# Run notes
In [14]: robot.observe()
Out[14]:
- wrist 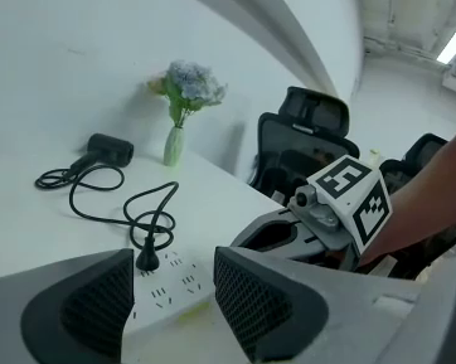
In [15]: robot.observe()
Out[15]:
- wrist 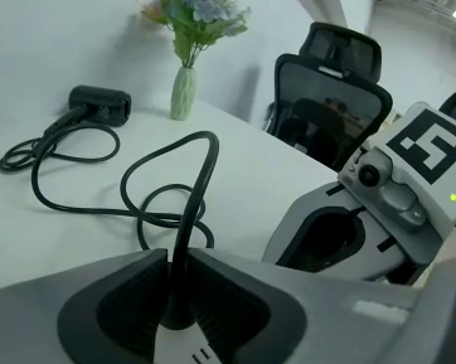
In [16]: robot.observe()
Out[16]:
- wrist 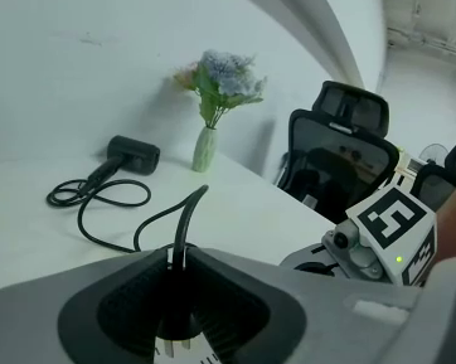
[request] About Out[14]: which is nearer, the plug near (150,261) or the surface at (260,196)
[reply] the plug near (150,261)
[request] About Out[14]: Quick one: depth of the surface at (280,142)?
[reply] 101.0 cm
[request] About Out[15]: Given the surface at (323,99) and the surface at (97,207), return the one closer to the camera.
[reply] the surface at (97,207)
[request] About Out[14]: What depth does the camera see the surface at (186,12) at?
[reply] 48.9 cm
